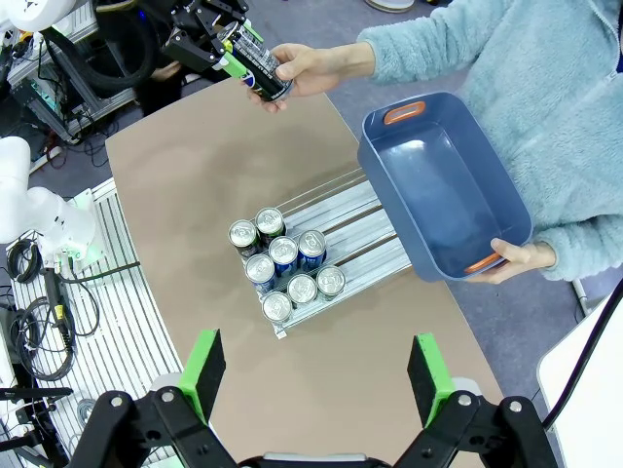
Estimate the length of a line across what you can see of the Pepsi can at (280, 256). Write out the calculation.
Physical size ≈ 4.8 cm
Edge pixels: (270, 256), (297, 256)
Size in pixels = 297 − 270 = 27 px
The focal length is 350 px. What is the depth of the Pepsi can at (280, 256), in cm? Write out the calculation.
Depth = focal length × physical size ÷ size in pixels = 350 × 4.8 ÷ 27 = 62.2 cm
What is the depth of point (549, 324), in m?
1.641
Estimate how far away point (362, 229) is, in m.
0.771
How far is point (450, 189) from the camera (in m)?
0.596
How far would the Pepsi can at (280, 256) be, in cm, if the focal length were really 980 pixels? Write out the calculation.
Depth = focal length × physical size ÷ size in pixels = 980 × 4.8 ÷ 27 = 174.2 cm
